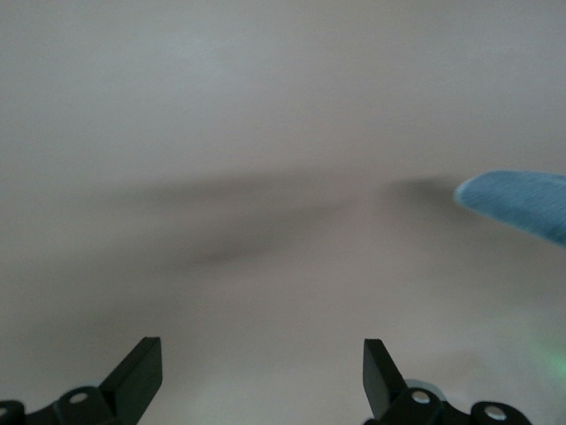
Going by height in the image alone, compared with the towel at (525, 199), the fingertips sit lower.
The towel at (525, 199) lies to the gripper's right.
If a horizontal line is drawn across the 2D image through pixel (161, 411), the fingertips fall above it.
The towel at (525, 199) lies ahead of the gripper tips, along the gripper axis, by 17 cm.
